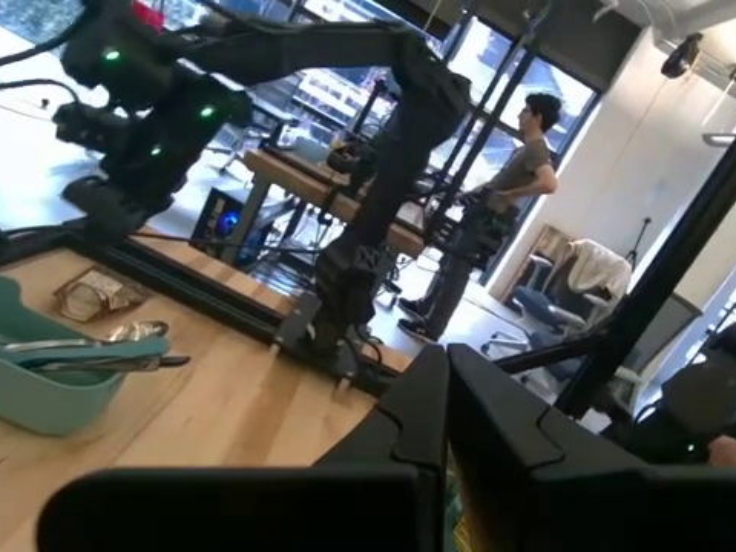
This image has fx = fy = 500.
depth of pixel (675, 169) relative to pixel (17, 253), how much more
I need it in cm. Around 336.5 cm.
depth of pixel (3, 207) relative to pixel (304, 63), how much more
I need it in cm. Around 189.8 cm.
depth of pixel (511, 330) relative to pixel (75, 463), how much more
I need it in cm. Around 366.1 cm.
From where this photo was taken, how far away is pixel (552, 525), in cm? Around 5.0 cm.
